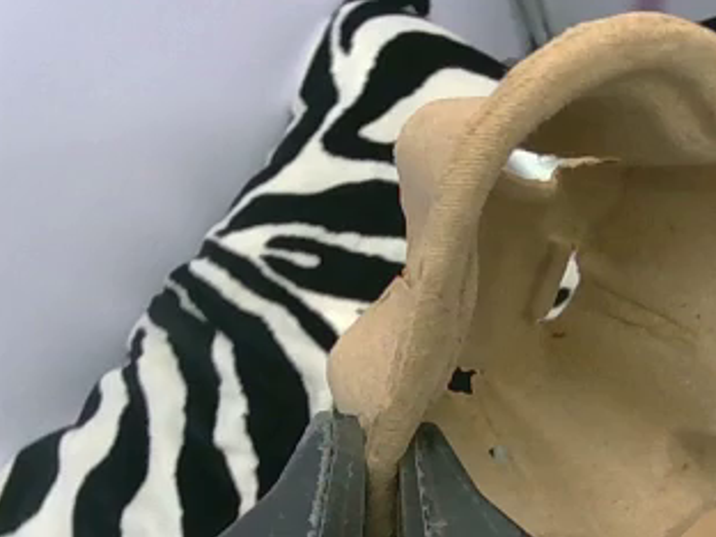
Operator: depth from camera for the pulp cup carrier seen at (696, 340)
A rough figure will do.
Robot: About 18 cm.
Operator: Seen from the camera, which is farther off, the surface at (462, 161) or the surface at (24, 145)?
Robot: The surface at (24, 145).
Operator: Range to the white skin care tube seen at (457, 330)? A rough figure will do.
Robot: No white skin care tube in this image.
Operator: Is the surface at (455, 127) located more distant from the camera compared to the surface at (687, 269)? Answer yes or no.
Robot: No.
